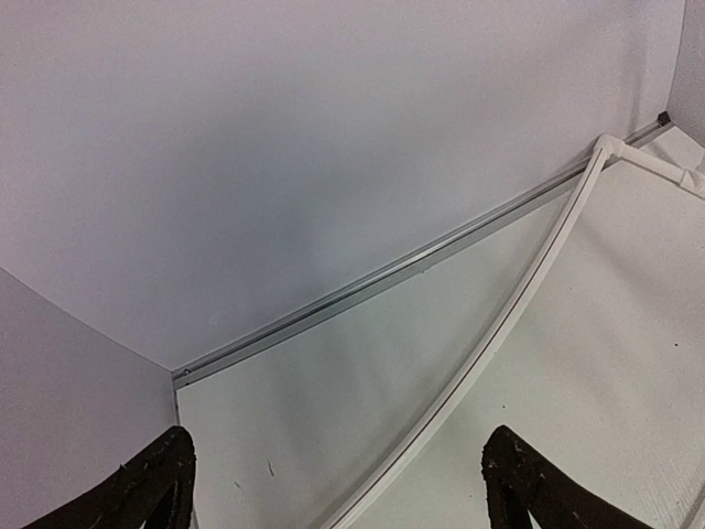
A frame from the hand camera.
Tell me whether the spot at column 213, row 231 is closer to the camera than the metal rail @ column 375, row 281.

Yes

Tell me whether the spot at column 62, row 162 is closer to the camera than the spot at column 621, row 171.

Yes

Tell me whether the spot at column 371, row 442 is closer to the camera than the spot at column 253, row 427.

Yes

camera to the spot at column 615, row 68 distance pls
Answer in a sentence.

The estimated depth of the spot at column 615, row 68 from the camera is 44.8 centimetres.

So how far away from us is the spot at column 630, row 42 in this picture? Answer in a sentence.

Relative to the camera, the spot at column 630, row 42 sits at a depth of 41.4 centimetres.

